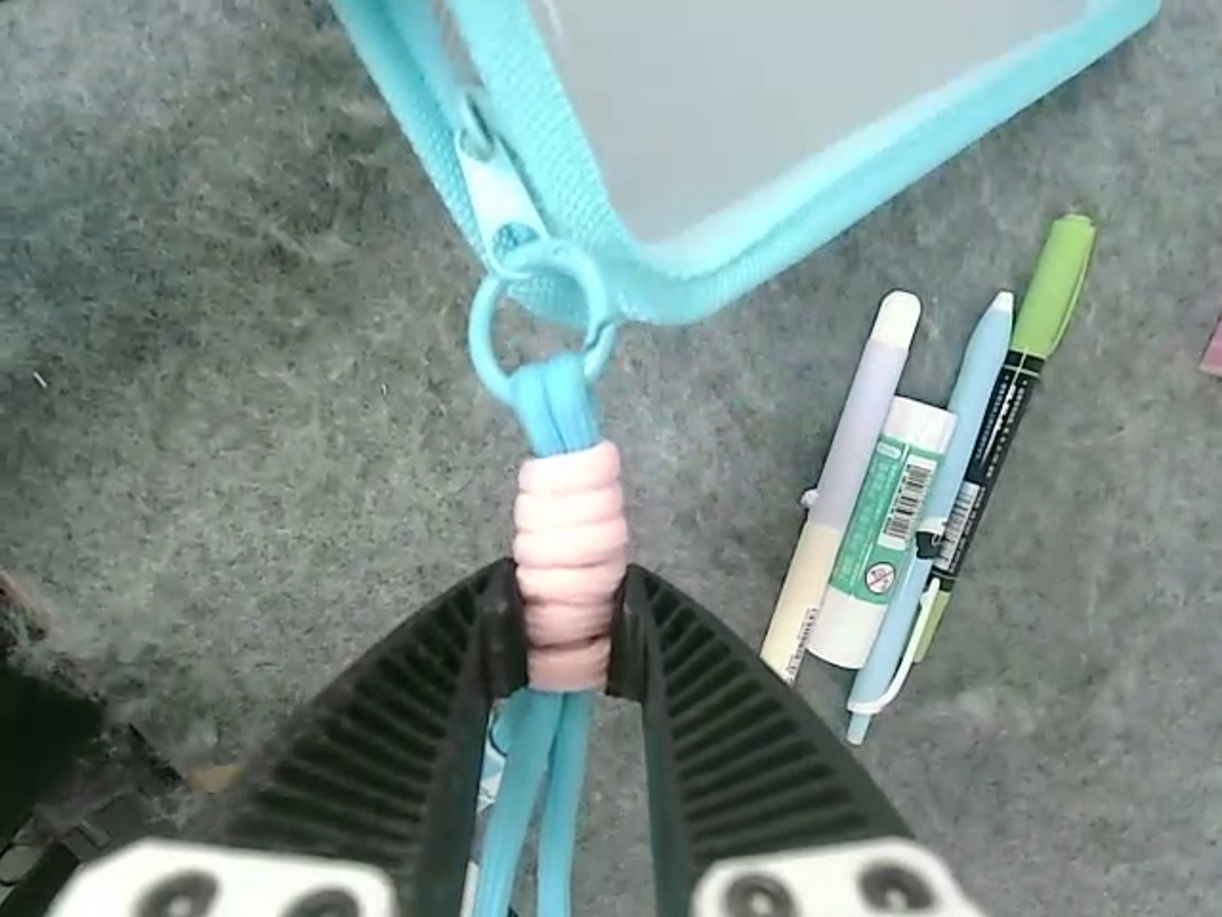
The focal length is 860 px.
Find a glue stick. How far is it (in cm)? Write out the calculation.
Location: (913, 440)
Edges: (835, 664), (925, 406)
Span in the image = sqrt((925 - 835)^2 + (664 - 406)^2) = 273 px
Physical span ≈ 8.1 cm
Distance = focal length * physical span / span in the image = 860 * 8.1 / 273 = 25.5 cm
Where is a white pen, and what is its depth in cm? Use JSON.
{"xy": [795, 619], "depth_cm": 25.9}
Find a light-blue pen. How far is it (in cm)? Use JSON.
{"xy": [881, 679], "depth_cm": 26.8}
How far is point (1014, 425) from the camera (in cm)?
25.9
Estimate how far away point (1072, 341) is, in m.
0.26
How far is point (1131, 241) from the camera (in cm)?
26.0
